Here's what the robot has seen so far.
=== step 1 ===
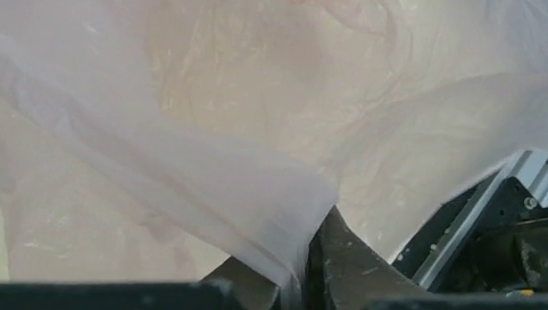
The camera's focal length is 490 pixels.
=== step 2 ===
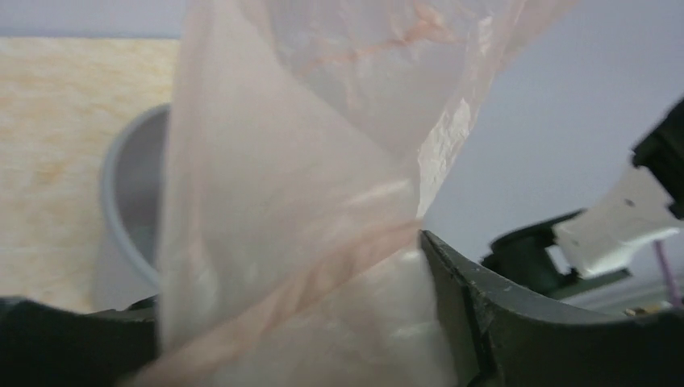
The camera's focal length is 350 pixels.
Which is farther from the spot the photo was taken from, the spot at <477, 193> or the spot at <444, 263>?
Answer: spot at <477, 193>
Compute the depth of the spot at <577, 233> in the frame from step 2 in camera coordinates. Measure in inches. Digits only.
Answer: 14.5
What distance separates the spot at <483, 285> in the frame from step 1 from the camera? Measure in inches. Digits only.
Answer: 18.4
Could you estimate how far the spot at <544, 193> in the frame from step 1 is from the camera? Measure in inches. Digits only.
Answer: 22.1
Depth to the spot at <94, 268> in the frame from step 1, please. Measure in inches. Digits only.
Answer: 9.9
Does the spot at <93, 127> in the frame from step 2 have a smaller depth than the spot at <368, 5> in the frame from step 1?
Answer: No
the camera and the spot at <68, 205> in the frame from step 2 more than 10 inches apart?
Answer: Yes
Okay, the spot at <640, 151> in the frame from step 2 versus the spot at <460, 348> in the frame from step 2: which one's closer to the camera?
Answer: spot at <460, 348> in the frame from step 2
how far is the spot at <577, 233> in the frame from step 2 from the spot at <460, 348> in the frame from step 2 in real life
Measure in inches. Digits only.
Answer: 13.5
